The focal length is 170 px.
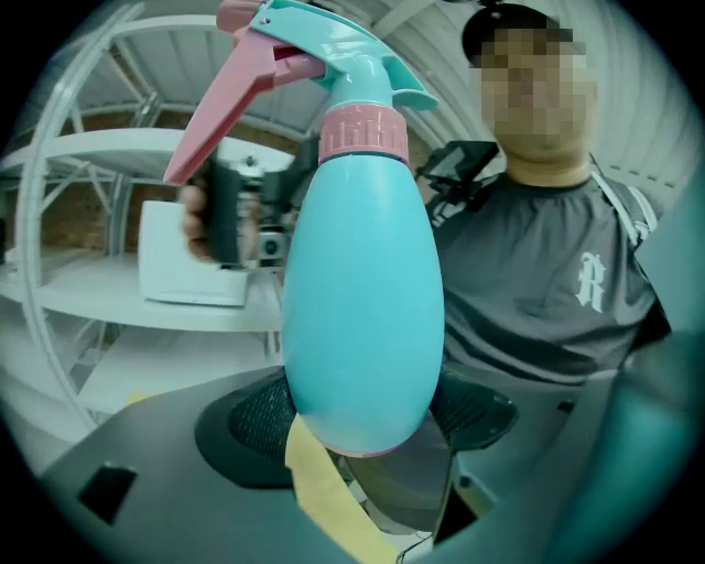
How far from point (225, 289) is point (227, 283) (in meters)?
0.016

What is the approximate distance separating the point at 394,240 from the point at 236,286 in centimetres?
46.7

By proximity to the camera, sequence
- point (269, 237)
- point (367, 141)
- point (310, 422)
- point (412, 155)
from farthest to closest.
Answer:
point (412, 155), point (269, 237), point (310, 422), point (367, 141)

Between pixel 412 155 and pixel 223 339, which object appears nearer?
pixel 223 339

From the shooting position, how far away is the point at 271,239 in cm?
15.9

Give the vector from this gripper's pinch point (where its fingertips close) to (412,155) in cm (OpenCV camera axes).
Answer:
(49.7, -123.6, 118.7)

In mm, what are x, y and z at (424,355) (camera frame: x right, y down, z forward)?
(23, 26, 53)

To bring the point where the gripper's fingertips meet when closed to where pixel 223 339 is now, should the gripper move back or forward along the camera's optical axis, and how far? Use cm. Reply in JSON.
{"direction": "forward", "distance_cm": 66.3}

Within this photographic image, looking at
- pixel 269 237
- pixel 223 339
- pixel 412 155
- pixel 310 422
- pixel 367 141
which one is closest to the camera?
pixel 367 141

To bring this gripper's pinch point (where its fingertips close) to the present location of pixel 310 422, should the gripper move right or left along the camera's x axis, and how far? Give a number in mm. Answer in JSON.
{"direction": "left", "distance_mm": 32}

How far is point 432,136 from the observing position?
122.2cm

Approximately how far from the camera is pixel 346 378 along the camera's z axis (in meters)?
0.051

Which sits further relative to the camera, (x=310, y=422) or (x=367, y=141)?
(x=310, y=422)

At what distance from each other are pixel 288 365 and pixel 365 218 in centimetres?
6.5

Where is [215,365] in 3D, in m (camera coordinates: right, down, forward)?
(-0.679, 0.395, 0.599)

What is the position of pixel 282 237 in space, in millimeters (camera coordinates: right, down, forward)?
(-81, -48, 166)

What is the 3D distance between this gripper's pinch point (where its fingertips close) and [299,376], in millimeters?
62

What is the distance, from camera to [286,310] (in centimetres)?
6.0

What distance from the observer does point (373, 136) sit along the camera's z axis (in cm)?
4.5

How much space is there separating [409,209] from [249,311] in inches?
19.80

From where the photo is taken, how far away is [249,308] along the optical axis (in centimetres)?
42.3

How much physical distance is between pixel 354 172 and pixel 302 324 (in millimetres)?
52

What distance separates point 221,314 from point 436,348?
0.499 meters

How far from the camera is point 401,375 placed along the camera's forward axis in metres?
0.051

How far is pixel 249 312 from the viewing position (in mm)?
417

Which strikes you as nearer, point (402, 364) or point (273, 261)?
point (402, 364)

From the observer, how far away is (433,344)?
55 millimetres
